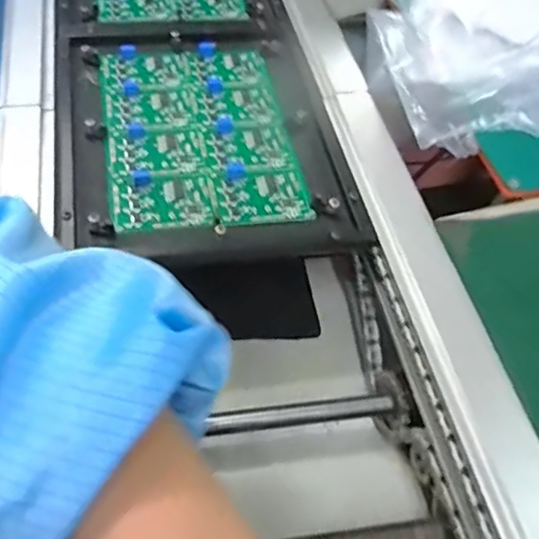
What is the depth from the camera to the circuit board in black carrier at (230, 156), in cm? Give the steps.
Opposite edges: (73, 204), (363, 204)
Physical span across the line of sight ≈ 24.5 cm
Apparent span = 363 - 73 = 290 px
Focal length ≈ 580 px
Depth = focal length * physical span / apparent span = 580 * 24.5 / 290 = 49.0 cm
